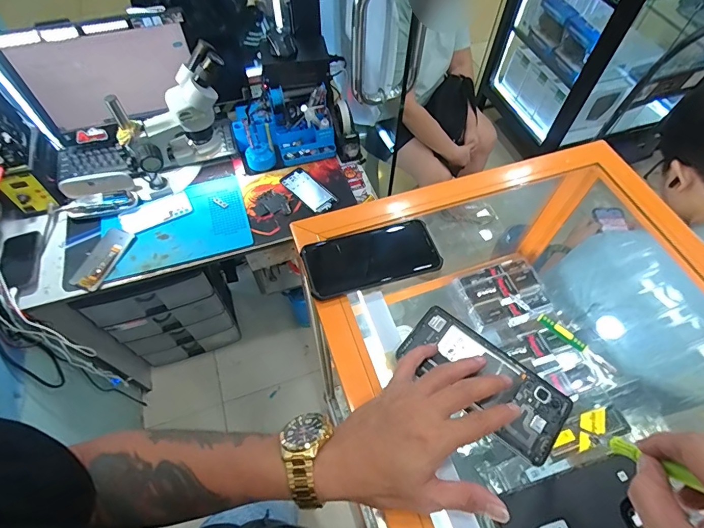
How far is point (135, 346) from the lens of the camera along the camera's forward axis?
1.293 meters

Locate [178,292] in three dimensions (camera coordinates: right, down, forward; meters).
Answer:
(-0.500, 0.081, 1.134)

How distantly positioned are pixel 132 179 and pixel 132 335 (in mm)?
529

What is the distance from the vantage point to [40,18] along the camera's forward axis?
1.078 metres

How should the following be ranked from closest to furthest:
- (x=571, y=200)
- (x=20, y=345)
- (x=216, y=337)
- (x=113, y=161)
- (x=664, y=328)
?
(x=571, y=200) < (x=664, y=328) < (x=20, y=345) < (x=113, y=161) < (x=216, y=337)

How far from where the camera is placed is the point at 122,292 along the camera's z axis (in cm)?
103.4

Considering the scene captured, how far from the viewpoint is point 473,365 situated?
1.191 ft

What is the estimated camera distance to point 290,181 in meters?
1.019

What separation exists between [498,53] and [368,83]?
138.1 centimetres

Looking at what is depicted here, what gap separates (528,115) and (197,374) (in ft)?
6.287

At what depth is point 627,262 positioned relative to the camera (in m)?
0.723

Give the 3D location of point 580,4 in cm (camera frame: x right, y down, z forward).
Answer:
(101.7, -115.4, 174.8)

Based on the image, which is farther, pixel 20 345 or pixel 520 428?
pixel 20 345

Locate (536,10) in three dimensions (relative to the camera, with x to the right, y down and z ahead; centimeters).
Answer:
(79.2, -109.2, 169.4)

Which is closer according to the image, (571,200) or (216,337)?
(571,200)

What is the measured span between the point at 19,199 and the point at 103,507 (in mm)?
851

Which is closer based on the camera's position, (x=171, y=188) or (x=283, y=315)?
(x=171, y=188)

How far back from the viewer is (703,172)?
0.651 m

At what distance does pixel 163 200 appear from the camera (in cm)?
96.7

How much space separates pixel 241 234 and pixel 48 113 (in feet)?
1.623

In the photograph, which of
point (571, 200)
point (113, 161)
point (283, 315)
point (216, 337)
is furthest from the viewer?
point (283, 315)

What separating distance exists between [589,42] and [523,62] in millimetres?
407

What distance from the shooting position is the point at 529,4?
173.3 centimetres
